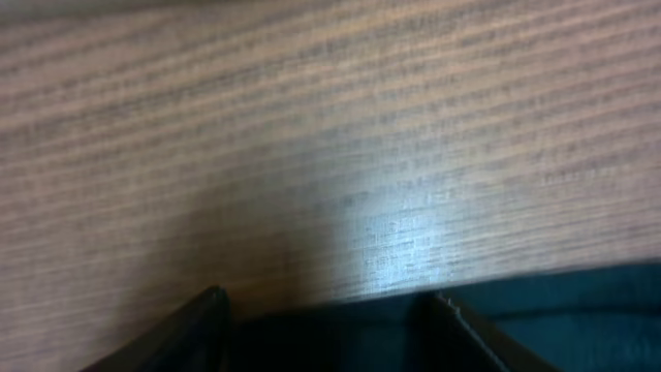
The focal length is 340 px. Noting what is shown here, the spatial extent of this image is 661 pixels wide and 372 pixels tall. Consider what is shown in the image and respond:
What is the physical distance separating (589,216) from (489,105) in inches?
1.91

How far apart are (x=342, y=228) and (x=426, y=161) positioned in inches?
1.40

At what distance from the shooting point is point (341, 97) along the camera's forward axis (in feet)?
0.381

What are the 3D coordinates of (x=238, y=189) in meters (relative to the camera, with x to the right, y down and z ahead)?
(-0.030, 0.001, 0.108)

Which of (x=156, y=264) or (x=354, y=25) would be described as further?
(x=354, y=25)

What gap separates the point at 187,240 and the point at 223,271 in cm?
1.5

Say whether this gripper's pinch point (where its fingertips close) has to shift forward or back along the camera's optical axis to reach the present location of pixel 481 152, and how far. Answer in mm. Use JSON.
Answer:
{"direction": "forward", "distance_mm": 17}

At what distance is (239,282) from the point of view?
0.101m

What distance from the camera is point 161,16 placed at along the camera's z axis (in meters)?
0.122

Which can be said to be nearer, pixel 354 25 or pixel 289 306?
pixel 289 306

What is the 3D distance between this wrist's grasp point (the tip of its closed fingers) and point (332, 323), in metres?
0.008

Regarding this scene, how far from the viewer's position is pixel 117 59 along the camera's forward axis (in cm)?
11.8

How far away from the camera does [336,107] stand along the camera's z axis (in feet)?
0.378

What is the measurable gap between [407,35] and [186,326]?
0.115 m

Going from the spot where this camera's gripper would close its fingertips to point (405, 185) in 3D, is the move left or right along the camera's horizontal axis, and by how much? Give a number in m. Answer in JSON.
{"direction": "right", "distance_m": 0.025}

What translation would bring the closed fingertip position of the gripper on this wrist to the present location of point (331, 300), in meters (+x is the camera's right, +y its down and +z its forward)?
(0.001, 0.000, 0.005)

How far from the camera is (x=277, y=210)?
10.6 cm

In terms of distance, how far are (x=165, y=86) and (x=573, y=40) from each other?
149 millimetres

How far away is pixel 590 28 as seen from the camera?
0.411 ft

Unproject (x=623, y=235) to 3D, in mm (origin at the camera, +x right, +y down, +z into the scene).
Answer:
(94, 16, 107)

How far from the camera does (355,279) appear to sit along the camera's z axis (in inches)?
4.02

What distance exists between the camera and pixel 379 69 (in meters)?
0.119

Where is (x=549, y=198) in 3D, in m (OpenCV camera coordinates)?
(0.072, 0.004, 0.109)

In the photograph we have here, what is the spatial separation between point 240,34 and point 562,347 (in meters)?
0.146

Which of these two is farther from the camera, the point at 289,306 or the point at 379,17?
the point at 379,17
